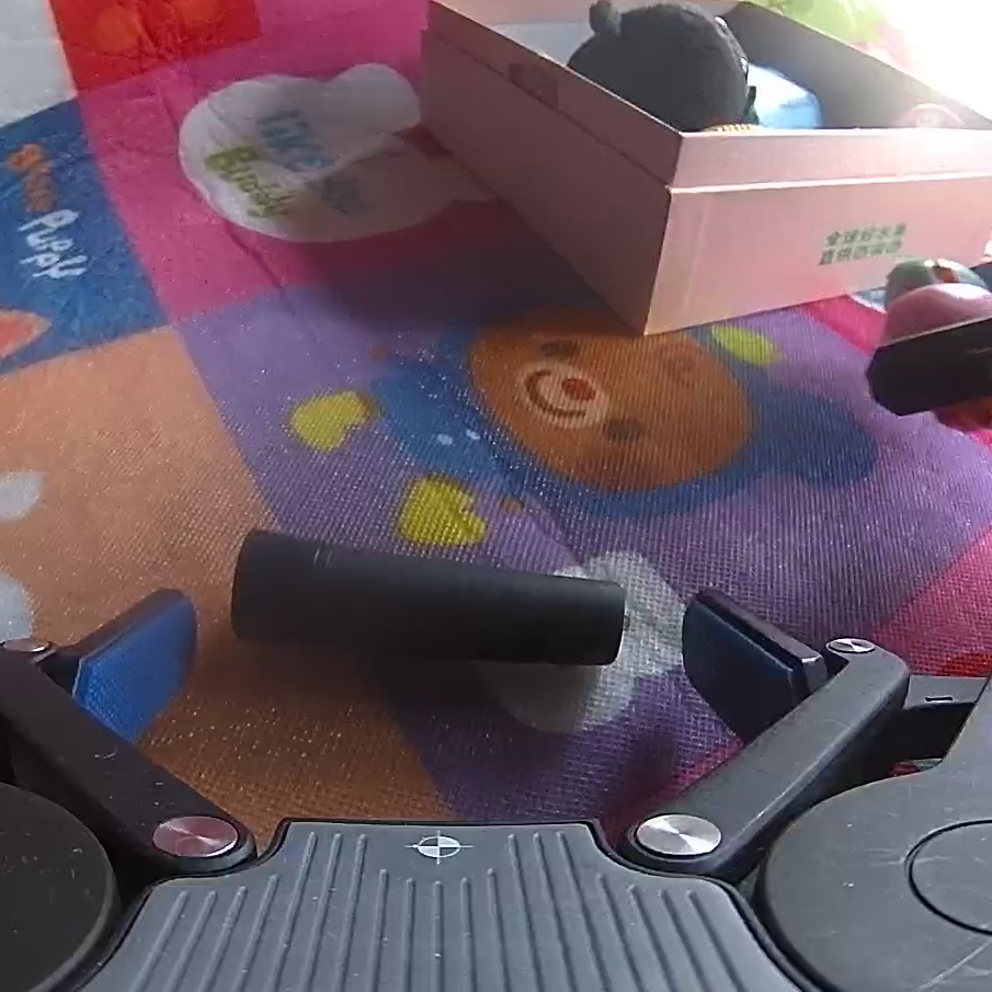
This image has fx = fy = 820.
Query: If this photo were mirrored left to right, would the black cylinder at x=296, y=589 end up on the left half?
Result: no
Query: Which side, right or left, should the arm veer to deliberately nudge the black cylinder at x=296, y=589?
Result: left
